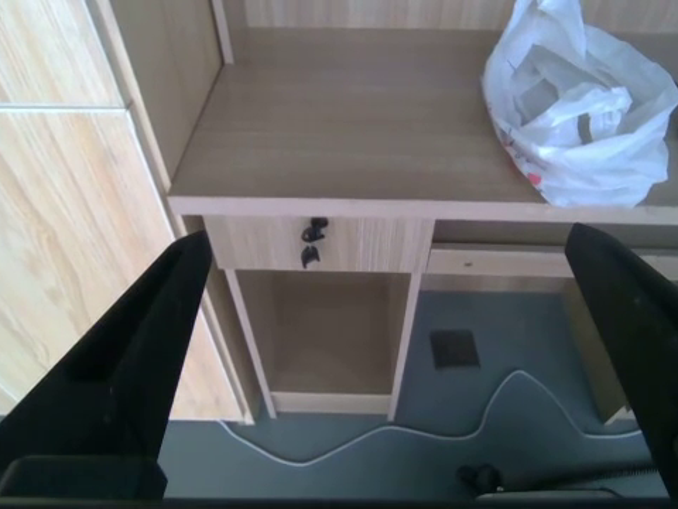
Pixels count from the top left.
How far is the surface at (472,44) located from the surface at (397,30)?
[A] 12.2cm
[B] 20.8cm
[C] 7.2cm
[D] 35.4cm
A

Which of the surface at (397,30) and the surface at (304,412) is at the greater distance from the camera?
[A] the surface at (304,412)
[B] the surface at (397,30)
A

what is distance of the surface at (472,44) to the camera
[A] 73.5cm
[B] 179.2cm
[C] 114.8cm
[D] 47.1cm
A

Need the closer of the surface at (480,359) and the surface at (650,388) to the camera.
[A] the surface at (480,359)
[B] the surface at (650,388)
B

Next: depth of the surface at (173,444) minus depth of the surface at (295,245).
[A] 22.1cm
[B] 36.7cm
B

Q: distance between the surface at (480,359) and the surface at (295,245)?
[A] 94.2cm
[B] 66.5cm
B

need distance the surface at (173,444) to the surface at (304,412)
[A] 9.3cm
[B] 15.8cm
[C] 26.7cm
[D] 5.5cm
C

